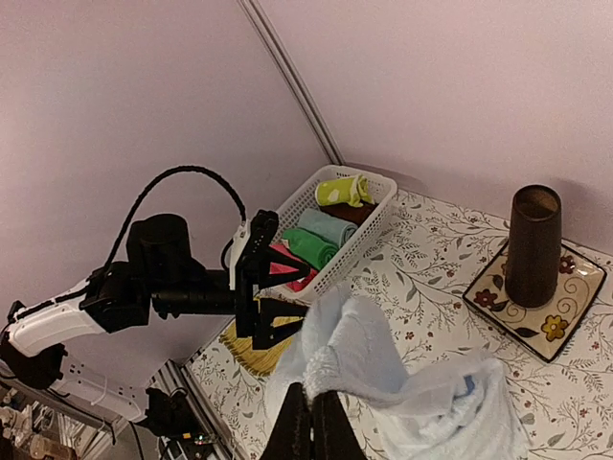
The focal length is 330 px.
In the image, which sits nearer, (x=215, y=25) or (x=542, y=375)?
(x=542, y=375)

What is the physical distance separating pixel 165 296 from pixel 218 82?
51.8 cm

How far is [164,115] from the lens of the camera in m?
0.620

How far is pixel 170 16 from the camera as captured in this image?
0.550 m

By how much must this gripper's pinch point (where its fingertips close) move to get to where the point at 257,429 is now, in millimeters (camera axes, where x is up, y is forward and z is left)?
(-345, 462, 102)

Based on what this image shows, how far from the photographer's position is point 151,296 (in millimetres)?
356

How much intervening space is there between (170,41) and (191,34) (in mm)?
49

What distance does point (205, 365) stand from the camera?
728 mm

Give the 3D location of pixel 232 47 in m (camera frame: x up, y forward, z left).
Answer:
(0.415, 0.660, 0.174)

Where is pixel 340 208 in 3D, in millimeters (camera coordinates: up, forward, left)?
(48, 800, -80)

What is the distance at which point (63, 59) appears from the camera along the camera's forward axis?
17.71 inches

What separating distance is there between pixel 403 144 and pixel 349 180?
15.2 centimetres

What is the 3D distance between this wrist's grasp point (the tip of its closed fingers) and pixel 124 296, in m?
0.331

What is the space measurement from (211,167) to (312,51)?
1.156 feet

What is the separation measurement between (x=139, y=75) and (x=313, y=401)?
2.268 feet

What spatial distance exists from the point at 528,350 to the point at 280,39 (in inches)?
32.48

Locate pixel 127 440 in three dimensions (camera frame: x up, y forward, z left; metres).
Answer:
(-0.565, 0.650, 0.479)

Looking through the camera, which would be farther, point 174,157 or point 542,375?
point 174,157

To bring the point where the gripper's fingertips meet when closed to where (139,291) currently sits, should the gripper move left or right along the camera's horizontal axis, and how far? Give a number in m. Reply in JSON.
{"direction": "left", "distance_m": 0.200}

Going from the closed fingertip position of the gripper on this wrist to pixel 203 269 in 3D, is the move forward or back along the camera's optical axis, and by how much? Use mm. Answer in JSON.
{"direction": "forward", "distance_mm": 285}

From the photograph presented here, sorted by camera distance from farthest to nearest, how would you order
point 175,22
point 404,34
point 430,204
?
point 430,204 > point 175,22 > point 404,34

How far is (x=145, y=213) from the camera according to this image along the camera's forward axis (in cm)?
66.0

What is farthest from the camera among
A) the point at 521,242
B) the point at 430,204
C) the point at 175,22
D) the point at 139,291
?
the point at 430,204

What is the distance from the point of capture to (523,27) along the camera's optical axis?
31.2cm

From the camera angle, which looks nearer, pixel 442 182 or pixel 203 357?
pixel 442 182

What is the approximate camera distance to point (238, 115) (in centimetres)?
72.7

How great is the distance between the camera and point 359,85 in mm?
650
